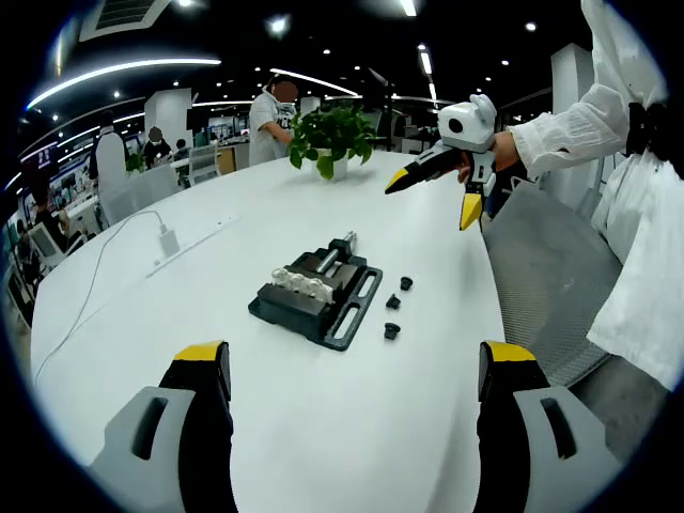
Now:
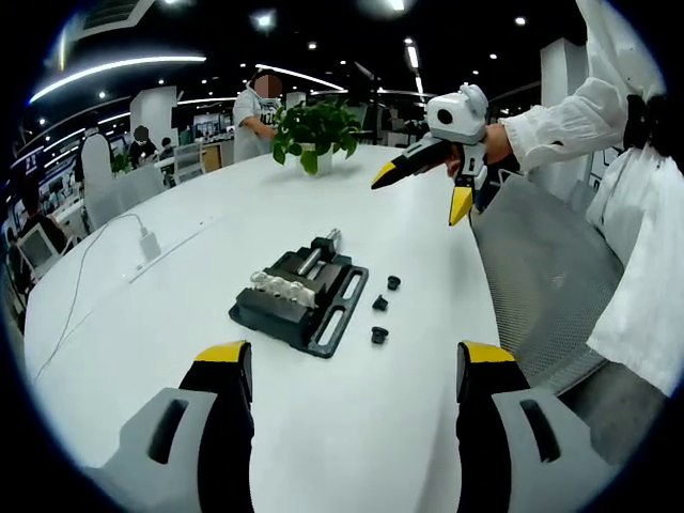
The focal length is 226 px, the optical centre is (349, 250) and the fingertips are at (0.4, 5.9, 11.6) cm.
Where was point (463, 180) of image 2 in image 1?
[473, 186]
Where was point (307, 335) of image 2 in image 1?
[324, 328]
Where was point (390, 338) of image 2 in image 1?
[402, 334]
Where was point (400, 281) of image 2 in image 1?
[412, 282]
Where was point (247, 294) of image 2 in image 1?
[268, 289]
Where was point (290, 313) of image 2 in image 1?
[309, 308]
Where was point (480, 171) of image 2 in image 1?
[489, 178]
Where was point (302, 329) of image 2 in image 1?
[320, 323]
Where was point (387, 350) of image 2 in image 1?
[399, 346]
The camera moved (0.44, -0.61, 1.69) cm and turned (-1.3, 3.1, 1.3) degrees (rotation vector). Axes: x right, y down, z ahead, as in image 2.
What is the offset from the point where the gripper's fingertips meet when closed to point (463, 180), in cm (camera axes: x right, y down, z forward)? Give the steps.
Same point in image 1: (473, 186)
Lens distortion: too large to triangulate
Depth by eye ~ 24.6 cm
Right of the camera ~ 14.1 cm
Down from the camera ~ -8.7 cm
From the fingertips = (right, down, depth) - fingertips = (14.1, -8.7, 24.6) - (0.4, 5.9, 11.6) = (13.7, -14.6, 13.0) cm
Would the fingertips close on that exact spot? no
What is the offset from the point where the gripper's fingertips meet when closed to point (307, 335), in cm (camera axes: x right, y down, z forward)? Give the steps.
Same point in image 1: (324, 328)
Lens distortion: too large to triangulate
Depth by eye ~ 21.1 cm
Right of the camera ~ -4.3 cm
Down from the camera ~ 8.5 cm
From the fingertips = (right, down, depth) - fingertips = (-4.3, 8.5, 21.1) - (0.4, 5.9, 11.6) = (-4.7, 2.6, 9.5) cm
Would the fingertips close on that exact spot? no
